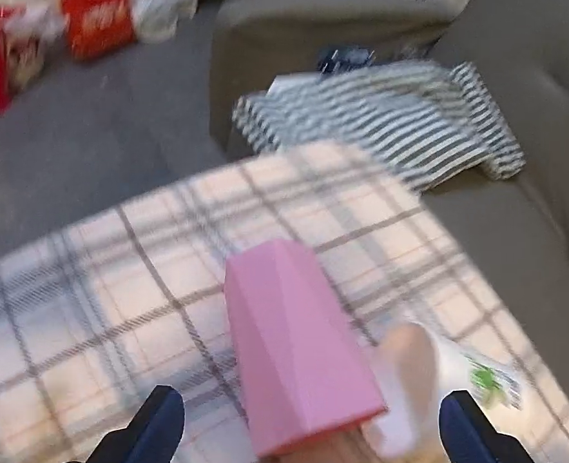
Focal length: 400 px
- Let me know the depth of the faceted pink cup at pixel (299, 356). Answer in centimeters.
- approximately 15.8 centimeters
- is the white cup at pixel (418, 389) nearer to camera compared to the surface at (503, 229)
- yep
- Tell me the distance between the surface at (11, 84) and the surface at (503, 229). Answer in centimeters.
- approximately 142.2 centimeters
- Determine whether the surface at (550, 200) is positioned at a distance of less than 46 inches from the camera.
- yep
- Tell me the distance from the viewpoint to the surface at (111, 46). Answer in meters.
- approximately 1.188 meters
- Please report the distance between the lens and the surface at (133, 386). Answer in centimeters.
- approximately 18.6 centimeters
